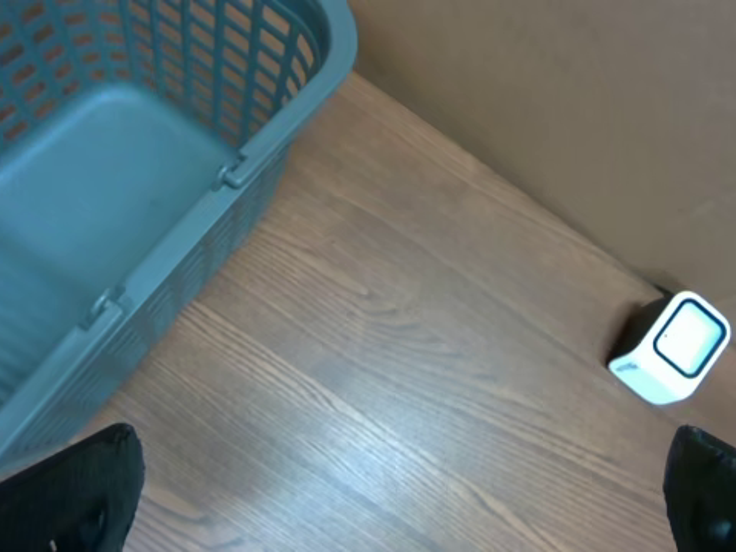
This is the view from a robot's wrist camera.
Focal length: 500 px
(1) Pick the nearer of the point at column 624, row 126 and the point at column 664, row 39.
[a] the point at column 664, row 39
[b] the point at column 624, row 126
Solution: [a] the point at column 664, row 39
(2) Please estimate how far the point at column 664, row 39 lies from the point at column 20, row 69.
[a] 23.1 in
[b] 43.8 in
Solution: [a] 23.1 in
(3) Which of the point at column 643, row 278 or the point at column 94, row 517 is the shorter distance from the camera?
[a] the point at column 643, row 278
[b] the point at column 94, row 517
Solution: [b] the point at column 94, row 517
(4) Report the depth value at the point at column 20, row 69.
[a] 12.8 in
[b] 18.1 in
Solution: [b] 18.1 in
(5) Please report the distance between the lens and the point at column 512, row 511.
[a] 30.3 in
[b] 60.4 in
[c] 21.5 in
[d] 42.8 in
Solution: [c] 21.5 in
(6) Determine the distance from the point at column 643, row 278 to the point at column 152, row 358.
[a] 11.8 in
[b] 25.4 in
Solution: [b] 25.4 in
(7) Tell me the distance from the viewpoint to the point at column 152, row 358.
[a] 6.9 in
[b] 34.6 in
[c] 11.8 in
[d] 20.2 in
Solution: [d] 20.2 in
